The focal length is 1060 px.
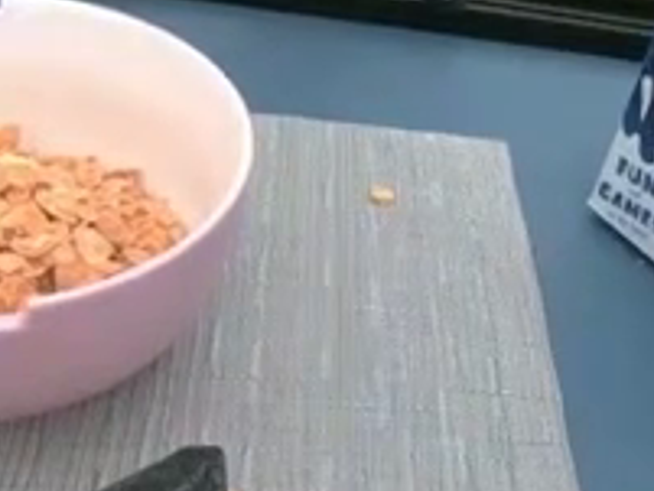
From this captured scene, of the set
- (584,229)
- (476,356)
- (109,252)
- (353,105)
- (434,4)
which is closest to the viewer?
(109,252)

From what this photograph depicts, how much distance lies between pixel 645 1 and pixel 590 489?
394 mm

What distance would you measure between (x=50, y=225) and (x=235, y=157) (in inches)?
2.69

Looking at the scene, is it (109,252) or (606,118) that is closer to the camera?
(109,252)

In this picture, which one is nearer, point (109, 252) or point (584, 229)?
point (109, 252)

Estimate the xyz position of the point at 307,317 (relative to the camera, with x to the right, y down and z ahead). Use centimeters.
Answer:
(-0.7, 3.0, 43.7)

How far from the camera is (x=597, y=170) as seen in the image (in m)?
0.542

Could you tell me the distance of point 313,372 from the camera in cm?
41.3

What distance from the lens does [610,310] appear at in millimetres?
459

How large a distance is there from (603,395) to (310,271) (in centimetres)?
13.5

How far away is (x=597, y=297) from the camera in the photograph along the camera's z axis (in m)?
0.464

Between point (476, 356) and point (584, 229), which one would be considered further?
point (584, 229)

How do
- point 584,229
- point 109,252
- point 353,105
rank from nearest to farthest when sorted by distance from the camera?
1. point 109,252
2. point 584,229
3. point 353,105

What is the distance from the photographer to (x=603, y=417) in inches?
16.09

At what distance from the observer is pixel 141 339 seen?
13.38 inches

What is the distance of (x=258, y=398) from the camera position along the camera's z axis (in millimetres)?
400

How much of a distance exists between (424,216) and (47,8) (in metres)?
0.185

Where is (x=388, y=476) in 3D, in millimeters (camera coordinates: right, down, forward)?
(23, 84, 377)

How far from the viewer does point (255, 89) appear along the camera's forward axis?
1.862ft

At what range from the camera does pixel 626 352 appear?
438 mm

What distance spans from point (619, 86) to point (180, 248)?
1.239 ft

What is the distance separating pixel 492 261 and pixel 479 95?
144 mm

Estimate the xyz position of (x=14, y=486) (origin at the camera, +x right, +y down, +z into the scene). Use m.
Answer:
(-0.103, 0.081, 0.361)
